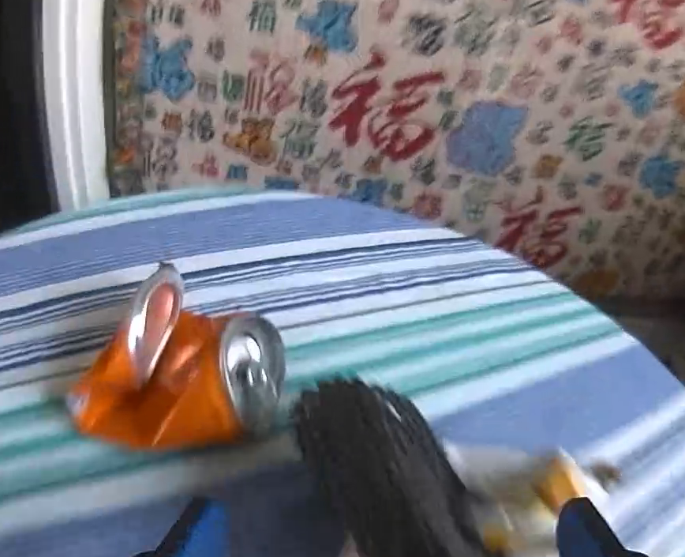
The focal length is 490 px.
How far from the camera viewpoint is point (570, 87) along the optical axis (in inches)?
18.64

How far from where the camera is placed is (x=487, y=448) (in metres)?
0.22

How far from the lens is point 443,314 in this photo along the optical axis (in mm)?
290

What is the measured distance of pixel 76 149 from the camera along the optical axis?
439 mm

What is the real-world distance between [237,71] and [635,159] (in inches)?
18.91

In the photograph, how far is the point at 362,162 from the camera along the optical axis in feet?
1.74

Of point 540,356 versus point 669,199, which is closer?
point 540,356

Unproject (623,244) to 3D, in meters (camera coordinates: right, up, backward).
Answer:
(0.400, 0.065, -0.628)

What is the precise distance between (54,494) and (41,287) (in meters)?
0.13

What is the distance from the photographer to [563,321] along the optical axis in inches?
12.20

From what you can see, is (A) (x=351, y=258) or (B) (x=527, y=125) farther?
(B) (x=527, y=125)

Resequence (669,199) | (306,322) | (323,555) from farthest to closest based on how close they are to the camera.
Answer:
1. (669,199)
2. (306,322)
3. (323,555)

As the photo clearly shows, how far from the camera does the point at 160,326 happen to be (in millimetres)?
195

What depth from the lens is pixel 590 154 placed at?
1.752 feet

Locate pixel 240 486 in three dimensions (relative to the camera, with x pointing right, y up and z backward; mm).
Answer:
(-43, -82, -183)

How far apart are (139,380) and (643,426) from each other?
10.97 inches

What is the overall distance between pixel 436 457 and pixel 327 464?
38 millimetres

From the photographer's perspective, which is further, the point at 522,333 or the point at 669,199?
the point at 669,199

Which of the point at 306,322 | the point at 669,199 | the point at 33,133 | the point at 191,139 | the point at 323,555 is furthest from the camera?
the point at 669,199

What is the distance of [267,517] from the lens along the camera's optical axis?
0.573 feet

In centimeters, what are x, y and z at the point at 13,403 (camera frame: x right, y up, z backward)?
(-15.7, -4.9, -18.8)

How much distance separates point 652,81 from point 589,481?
0.51 metres

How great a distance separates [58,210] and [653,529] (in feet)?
1.92
